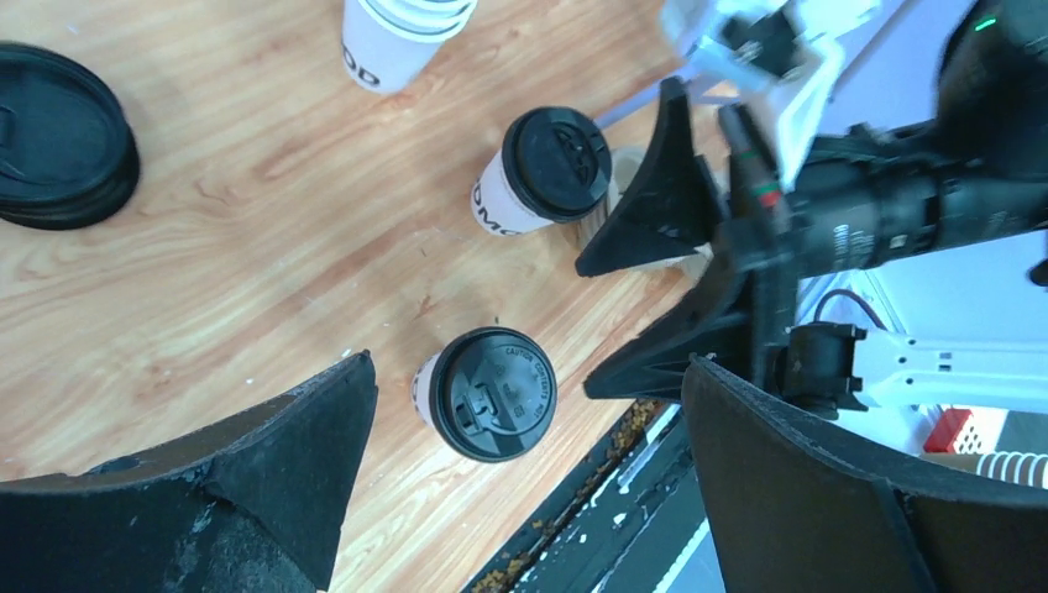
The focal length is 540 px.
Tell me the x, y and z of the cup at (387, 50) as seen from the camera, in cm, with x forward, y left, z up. (38.8, 10.7, 18.4)
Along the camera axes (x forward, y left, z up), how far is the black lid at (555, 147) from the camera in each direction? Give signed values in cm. (39.7, -1.6, 11.5)
